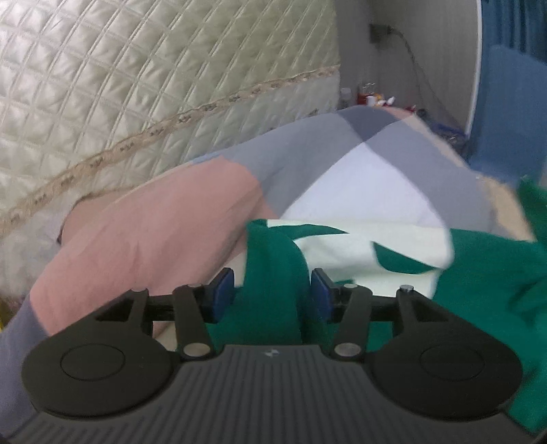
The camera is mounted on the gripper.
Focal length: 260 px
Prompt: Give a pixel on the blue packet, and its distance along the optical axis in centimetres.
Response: Not in the image

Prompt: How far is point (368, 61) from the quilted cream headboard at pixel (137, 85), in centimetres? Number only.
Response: 102.4

